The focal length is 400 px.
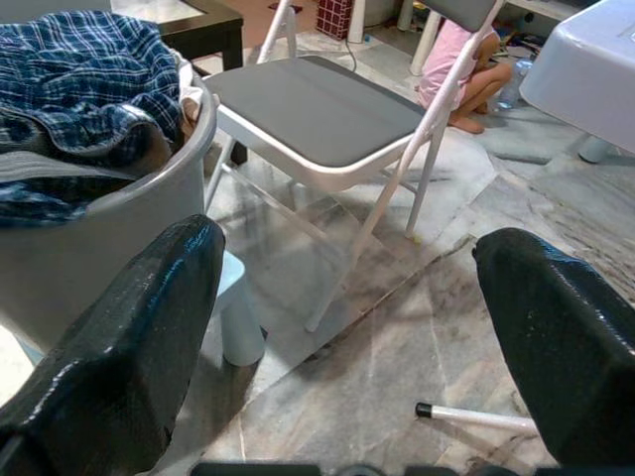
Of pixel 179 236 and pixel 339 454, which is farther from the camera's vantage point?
pixel 339 454

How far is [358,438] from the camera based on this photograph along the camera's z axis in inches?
30.22

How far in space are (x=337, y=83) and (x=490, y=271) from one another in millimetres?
833

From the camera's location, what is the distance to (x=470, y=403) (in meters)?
0.839

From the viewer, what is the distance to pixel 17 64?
33.0cm

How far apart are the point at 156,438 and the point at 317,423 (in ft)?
2.569

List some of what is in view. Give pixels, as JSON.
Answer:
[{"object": "person", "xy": [438, 65]}]

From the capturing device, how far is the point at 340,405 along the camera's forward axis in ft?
2.645

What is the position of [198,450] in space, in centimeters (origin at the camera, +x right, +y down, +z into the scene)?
(-21.4, 39.2, 72.7)

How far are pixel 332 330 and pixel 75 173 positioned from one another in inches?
27.76

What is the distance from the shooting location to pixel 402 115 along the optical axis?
81.5 cm

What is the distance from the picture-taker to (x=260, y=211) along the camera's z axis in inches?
44.30

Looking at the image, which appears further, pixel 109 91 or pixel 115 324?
pixel 109 91

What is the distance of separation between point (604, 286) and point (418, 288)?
975 millimetres

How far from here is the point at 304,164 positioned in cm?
63.9

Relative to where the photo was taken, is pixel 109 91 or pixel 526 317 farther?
pixel 109 91

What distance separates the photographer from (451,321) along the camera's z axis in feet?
3.159

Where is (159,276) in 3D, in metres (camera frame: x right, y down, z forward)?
(-0.027, 0.007, 0.070)
